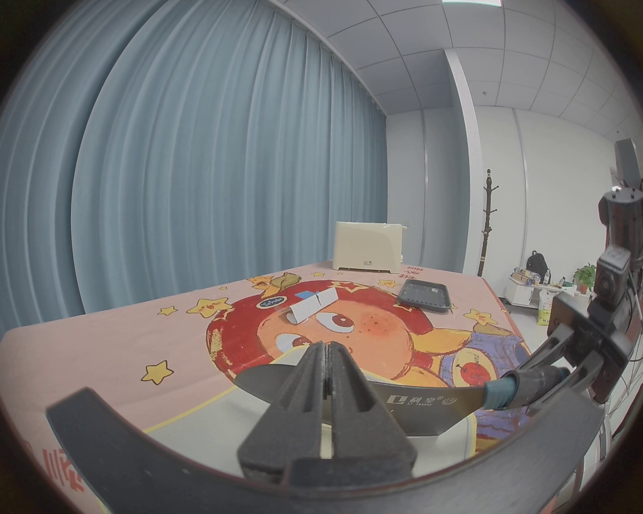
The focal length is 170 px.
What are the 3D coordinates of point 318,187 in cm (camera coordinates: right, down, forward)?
(-1.1, -56.7, 135.7)

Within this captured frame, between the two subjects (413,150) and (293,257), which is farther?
(413,150)

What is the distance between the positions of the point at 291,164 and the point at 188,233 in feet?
2.589

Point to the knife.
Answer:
(414, 402)

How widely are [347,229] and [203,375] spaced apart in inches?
19.75

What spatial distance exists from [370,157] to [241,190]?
72.21 inches

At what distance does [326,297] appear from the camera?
1.019 ft

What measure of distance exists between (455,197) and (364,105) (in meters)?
1.765

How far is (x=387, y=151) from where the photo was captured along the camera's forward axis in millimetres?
2492

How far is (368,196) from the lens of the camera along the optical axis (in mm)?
2082

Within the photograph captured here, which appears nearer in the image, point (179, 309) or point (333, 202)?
point (179, 309)

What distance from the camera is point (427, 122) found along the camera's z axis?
6.604 feet

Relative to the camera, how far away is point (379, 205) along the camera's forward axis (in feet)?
7.933

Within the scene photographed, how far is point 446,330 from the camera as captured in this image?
0.220 m

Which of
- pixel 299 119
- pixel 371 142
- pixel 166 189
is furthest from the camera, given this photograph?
pixel 371 142

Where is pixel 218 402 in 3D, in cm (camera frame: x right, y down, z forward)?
(-8.7, 12.3, 10.7)

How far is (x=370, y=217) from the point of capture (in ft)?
7.322

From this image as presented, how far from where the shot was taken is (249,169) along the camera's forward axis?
0.869m
